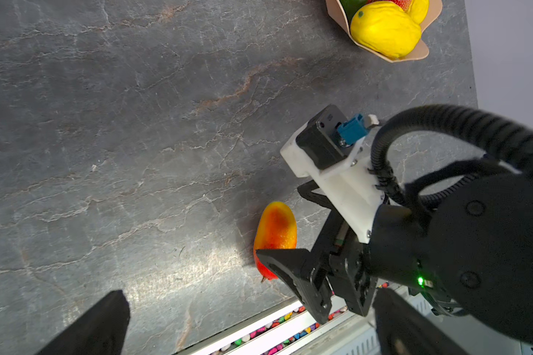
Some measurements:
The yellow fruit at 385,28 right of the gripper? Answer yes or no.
Yes

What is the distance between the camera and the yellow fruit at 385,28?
31.1cm

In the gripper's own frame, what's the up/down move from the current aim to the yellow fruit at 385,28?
Up 9.0cm

